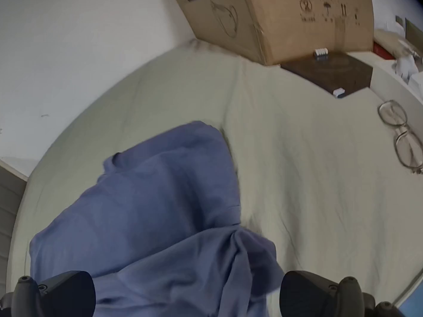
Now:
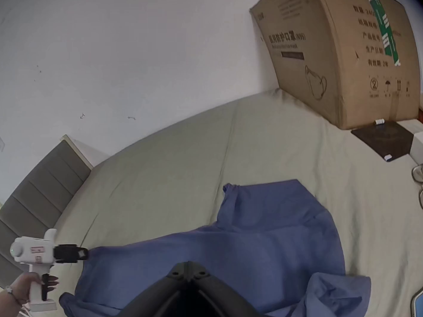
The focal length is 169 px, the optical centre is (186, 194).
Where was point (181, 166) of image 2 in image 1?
[82, 158]
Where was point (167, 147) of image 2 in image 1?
[76, 138]
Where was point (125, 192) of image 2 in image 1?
[44, 202]
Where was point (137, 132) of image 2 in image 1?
[55, 128]
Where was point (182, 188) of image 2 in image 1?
[79, 187]
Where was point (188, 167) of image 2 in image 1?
[86, 159]
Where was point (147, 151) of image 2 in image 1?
[62, 148]
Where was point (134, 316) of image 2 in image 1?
on the gripper
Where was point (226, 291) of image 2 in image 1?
on the gripper
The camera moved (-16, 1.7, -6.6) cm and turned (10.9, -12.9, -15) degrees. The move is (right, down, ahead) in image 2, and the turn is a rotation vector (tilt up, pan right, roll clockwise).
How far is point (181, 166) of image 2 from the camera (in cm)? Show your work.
Match in image 1: (82, 158)
Lens distortion: too large to triangulate
Depth ≈ 57.2 cm
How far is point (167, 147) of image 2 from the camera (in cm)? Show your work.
Match in image 1: (76, 138)
Lens distortion: too large to triangulate
Depth ≈ 75.8 cm
